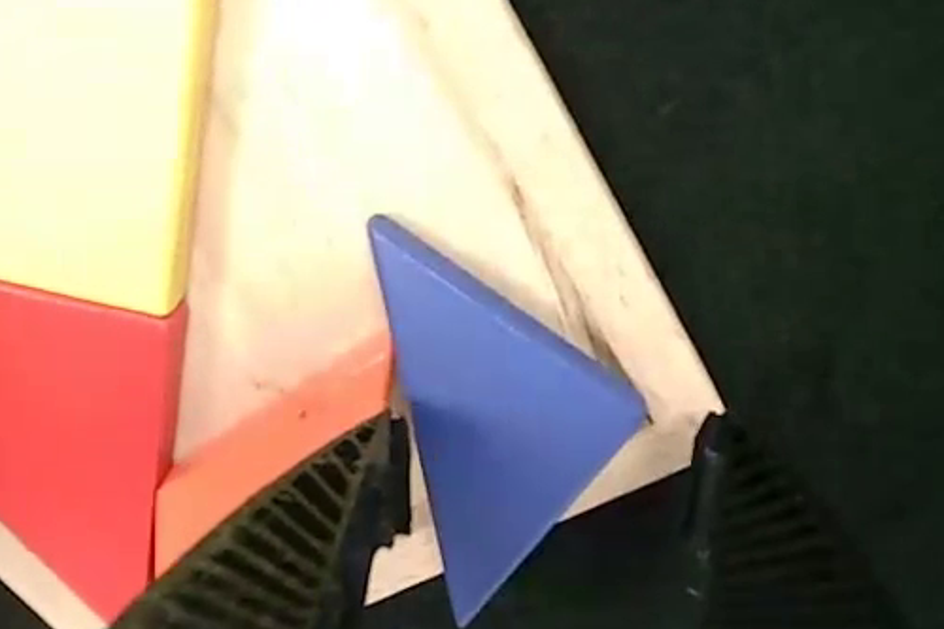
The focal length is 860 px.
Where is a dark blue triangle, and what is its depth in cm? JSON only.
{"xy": [499, 408], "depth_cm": 13.2}
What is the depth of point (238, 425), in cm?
14.2
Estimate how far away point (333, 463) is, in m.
0.12
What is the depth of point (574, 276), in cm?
12.9
